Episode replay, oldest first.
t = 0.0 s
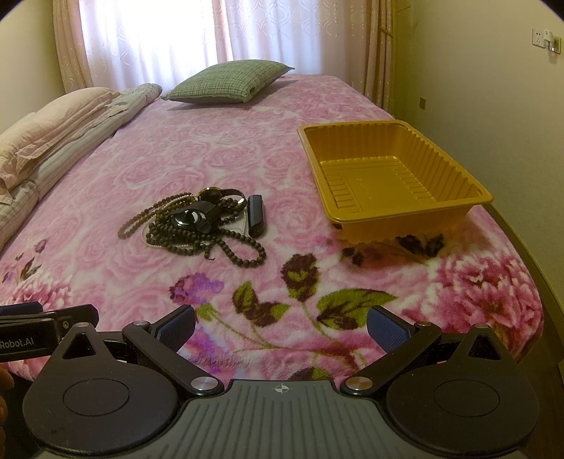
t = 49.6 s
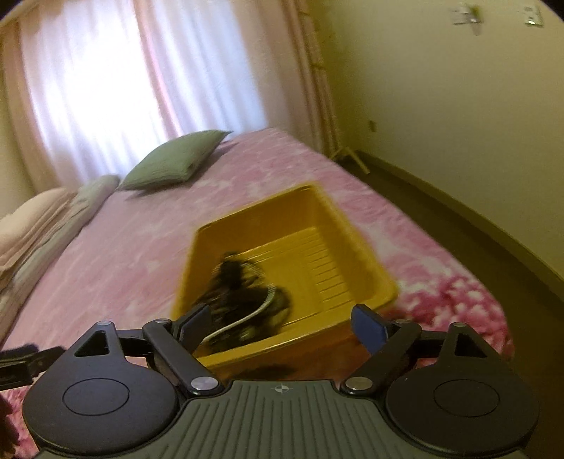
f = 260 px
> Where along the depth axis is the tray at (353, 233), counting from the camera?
25.8 cm
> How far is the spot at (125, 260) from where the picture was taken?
53.3 cm
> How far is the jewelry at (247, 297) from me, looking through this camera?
28.0 cm
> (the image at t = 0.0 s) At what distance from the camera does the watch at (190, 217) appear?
32.9 cm
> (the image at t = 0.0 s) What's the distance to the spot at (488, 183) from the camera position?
111.1 cm
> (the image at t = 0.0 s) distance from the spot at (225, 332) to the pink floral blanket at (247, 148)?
42.1 cm
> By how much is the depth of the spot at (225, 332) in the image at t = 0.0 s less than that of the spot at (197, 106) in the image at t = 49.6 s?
144.5 cm
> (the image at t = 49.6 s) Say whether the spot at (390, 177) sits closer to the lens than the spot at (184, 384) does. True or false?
false
